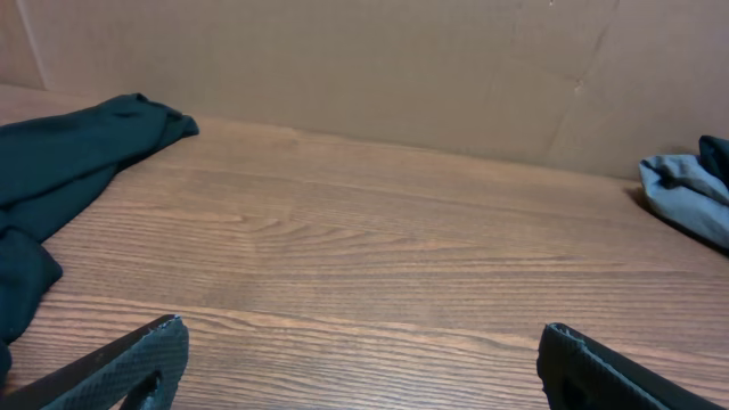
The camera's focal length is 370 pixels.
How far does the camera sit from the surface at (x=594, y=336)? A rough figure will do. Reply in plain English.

About 33 cm.

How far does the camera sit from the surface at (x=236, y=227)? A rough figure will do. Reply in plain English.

About 37 cm.

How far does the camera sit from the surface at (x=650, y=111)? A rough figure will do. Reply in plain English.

About 62 cm.

